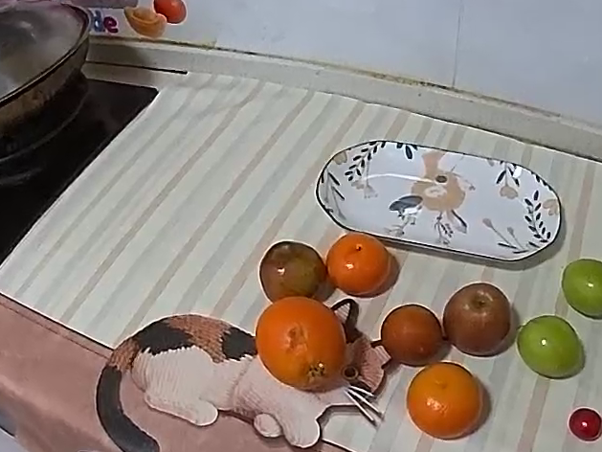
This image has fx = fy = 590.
1. I'm curious, which is larger in real life, the big orange at (301, 344) or the plate at (533, 248)?
plate
2. Which way, up or down in the image, would the plate at (533, 248) have to slide to end up at the big orange at (301, 344)?
down
3. Determine whether the plate at (533, 248) must move left or right to become horizontally centred in the image.
left
4. in the frame, does the big orange at (301, 344) sit left or right of the plate at (533, 248)?
left
